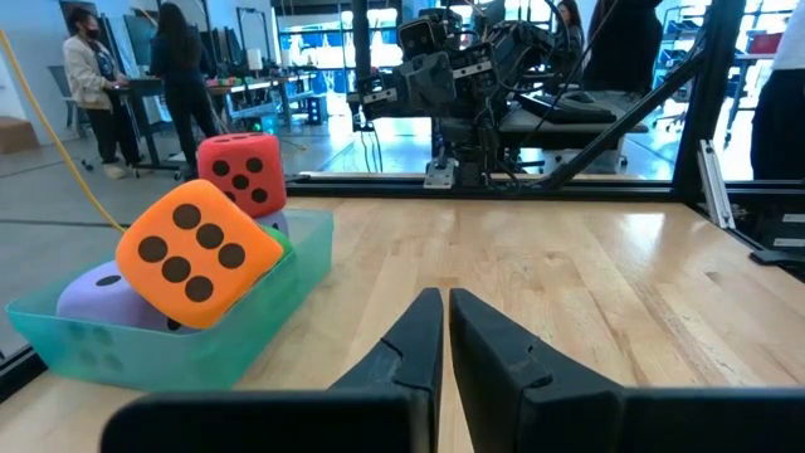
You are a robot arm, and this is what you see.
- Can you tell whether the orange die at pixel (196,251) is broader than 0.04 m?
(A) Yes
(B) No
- (A)
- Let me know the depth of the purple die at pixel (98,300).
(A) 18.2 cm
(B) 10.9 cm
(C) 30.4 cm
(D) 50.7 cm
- (C)
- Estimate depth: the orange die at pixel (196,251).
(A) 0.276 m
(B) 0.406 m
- (A)
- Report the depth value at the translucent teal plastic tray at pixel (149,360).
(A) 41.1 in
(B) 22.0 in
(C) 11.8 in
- (C)
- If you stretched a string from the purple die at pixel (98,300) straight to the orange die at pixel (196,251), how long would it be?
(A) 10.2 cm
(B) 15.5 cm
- (A)
